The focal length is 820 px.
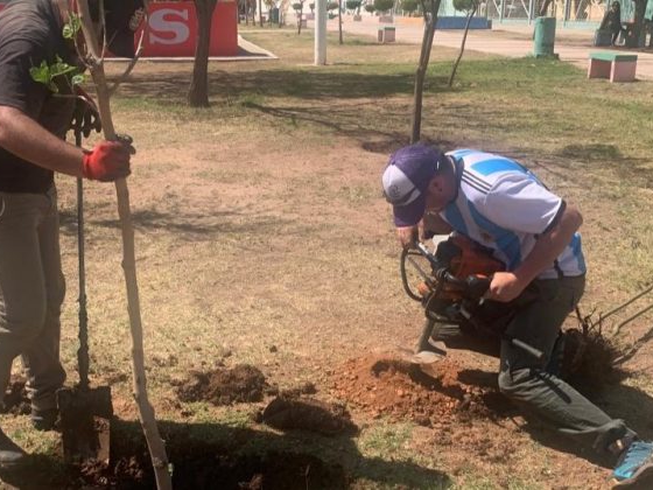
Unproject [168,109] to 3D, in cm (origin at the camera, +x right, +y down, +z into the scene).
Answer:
(-238, -205, 1223)

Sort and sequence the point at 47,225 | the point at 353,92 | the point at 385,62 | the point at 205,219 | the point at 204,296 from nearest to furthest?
the point at 47,225
the point at 204,296
the point at 205,219
the point at 353,92
the point at 385,62

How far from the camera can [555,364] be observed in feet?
11.6

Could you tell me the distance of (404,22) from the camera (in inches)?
2187

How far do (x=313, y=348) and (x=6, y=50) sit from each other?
2.28 metres

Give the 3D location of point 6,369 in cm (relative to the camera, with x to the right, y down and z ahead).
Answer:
(-117, 46, 295)

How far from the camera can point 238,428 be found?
3.40 m

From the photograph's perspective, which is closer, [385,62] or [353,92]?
[353,92]

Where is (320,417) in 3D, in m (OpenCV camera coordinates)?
(-0.03, 0.72, 3.40)

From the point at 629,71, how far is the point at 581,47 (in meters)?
13.5

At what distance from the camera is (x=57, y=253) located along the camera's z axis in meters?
3.18

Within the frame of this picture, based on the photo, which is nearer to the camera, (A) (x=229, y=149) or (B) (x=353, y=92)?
(A) (x=229, y=149)

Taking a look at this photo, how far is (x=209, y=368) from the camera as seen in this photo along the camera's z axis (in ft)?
12.9

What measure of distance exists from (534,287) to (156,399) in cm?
170

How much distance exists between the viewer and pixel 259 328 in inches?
175

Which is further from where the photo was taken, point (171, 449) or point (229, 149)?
point (229, 149)

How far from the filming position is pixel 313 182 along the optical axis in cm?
770

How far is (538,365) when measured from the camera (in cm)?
330

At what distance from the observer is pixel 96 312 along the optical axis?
14.9 feet

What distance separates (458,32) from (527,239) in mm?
42468

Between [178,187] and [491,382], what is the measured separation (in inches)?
169

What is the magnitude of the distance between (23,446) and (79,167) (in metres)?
1.43

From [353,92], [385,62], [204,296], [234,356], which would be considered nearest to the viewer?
[234,356]
